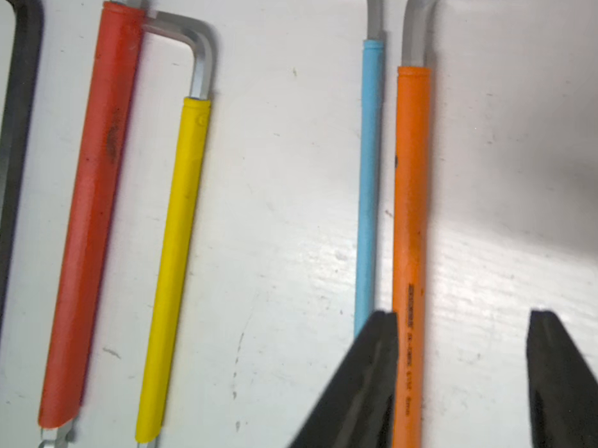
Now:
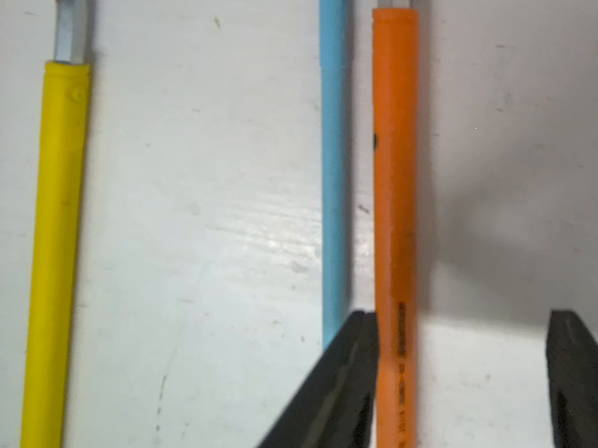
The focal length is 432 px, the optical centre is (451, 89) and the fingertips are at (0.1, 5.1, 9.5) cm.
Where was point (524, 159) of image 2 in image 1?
[506, 181]
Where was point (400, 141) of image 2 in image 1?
[414, 162]
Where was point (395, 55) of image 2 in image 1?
[412, 99]
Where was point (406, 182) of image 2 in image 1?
[417, 193]
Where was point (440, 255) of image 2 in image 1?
[443, 253]
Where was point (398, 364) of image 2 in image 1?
[408, 333]
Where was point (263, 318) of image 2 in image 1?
[314, 293]
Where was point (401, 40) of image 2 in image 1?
[417, 89]
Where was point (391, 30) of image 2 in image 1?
[410, 81]
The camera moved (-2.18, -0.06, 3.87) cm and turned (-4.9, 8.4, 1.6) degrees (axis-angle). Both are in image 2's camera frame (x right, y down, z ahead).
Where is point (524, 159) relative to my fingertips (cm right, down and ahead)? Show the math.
Match in image 1: (506, 181)
Lens distortion: small
With the camera's turn undone = (506, 181) rotated by (4.9, -8.4, -1.6) degrees = (444, 142)
Shift in x = 444 - 524 = -80 px
Pixels from centre = 444 - 451 = -7 px
Depth = (focal length * move right - pixels from centre * move ahead) / shift = (432 * (-2.18) - (-7) * 3.87) / (-80) = (-941.76 - (-27.09)) / (-80) = -914.67 / (-80) = 11.4 cm
Right of the camera = (x - centre x) * depth / focal length = (524 - 451) * 11.4 / 432 = 1.9 cm
Down from the camera = (y - centre y) * depth / focal length = (159 - 89) * 11.4 / 432 = 1.8 cm
Offset = (right, down, depth) - fingertips = (1.9, 1.8, 11.4) - (0.1, 5.1, 9.5) = (1.8, -3.3, 1.9) cm
If I closed now, would that point be between the fingertips? no
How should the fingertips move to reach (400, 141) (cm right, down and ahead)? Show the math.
Match in image 1: (414, 162)
Lens distortion: small
With the camera's turn undone = (414, 162) rotated by (4.9, -8.4, -1.6) degrees = (351, 128)
Shift in x = 351 - 400 = -49 px
Pixels from centre = 351 - 451 = -100 px
Depth = (focal length * move right - pixels from centre * move ahead) / shift = (432 * (-2.18) - (-100) * 3.87) / (-49) = (-941.76 - (-387)) / (-49) = -554.76 / (-49) = 11.3 cm
Right of the camera = (x - centre x) * depth / focal length = (400 - 451) * 11.3 / 432 = -1.3 cm
Down from the camera = (y - centre y) * depth / focal length = (141 - 89) * 11.3 / 432 = 1.4 cm
Offset = (right, down, depth) - fingertips = (-1.3, 1.4, 11.3) - (0.1, 5.1, 9.5) = (-1.4, -3.7, 1.8) cm
If I closed now, would that point be between the fingertips? no
